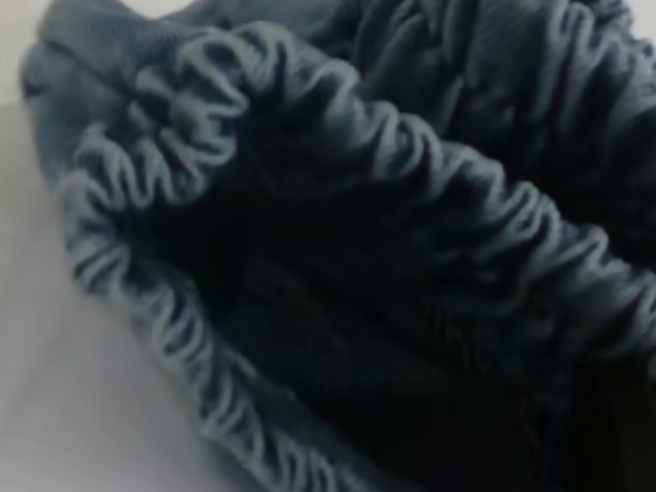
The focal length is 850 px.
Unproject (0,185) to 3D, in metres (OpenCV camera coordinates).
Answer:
(-0.118, -0.022, 0.313)

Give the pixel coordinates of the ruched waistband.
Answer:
(444, 222)

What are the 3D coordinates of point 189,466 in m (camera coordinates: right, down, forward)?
(-0.053, 0.084, 0.331)

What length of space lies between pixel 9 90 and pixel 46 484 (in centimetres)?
14.4

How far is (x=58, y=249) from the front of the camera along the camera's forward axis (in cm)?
32.1

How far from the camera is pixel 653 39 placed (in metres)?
0.640

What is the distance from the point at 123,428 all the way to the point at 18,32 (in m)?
0.156

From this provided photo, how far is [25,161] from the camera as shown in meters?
0.322

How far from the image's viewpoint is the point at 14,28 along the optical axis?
0.331m

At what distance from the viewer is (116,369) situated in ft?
1.059

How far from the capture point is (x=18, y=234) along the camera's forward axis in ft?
1.027

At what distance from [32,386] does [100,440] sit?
0.031 m

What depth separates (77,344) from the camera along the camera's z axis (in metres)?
0.316

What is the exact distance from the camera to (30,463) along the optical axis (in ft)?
0.974

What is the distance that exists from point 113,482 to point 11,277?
0.082 metres
